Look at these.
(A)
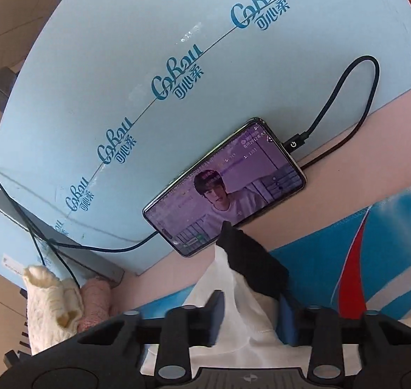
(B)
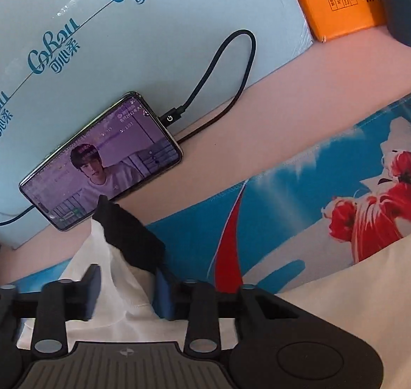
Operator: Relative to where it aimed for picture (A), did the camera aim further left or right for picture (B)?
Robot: Right
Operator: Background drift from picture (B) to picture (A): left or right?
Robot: Right
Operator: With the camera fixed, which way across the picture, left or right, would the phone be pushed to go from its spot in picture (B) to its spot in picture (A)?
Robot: Right
